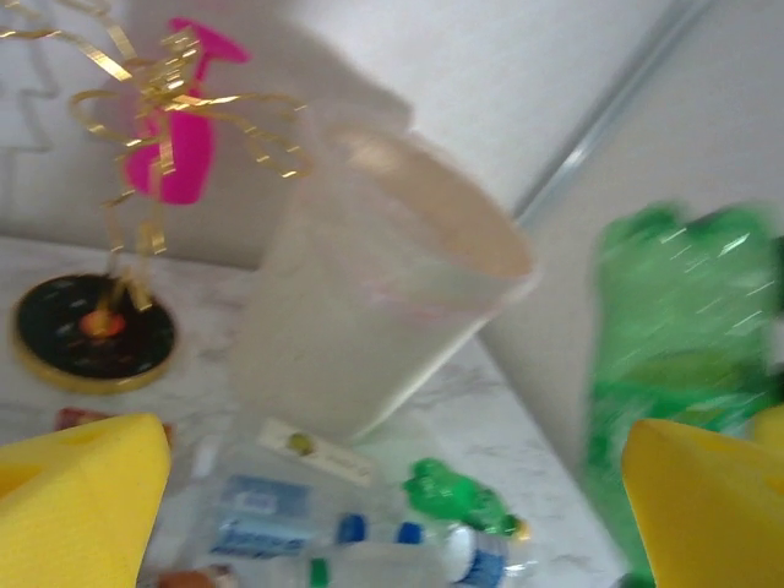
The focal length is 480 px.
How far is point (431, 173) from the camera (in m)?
0.60
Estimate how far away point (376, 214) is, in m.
0.37
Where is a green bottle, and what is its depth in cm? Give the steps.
Position in the image: (442, 493)
Edges: (458, 521), (478, 481)
Span in pixels = √((478 − 458)² + (521 − 481)²) = 45 px
Real span ≈ 5.0 cm
Depth = focal length × real span / span in pixels = 480 × 5.0 / 45 = 53.3 cm
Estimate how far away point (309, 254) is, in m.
0.42
